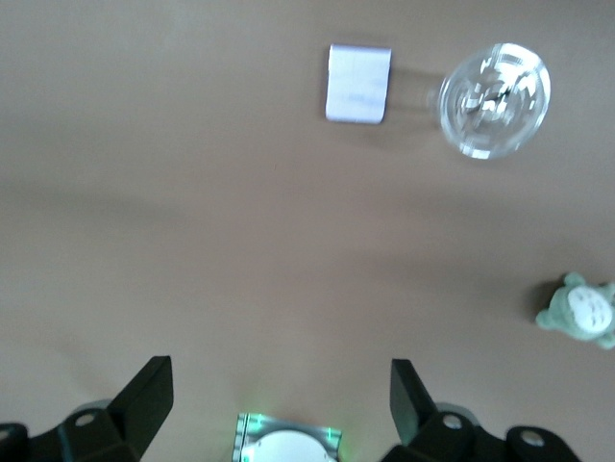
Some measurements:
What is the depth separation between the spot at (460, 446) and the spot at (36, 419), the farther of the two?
63.2 cm
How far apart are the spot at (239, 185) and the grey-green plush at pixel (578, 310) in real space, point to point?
50.4 cm
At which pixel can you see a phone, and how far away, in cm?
I can't see the phone here.
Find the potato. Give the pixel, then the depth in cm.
I can't answer that: there isn't a potato in the photo.
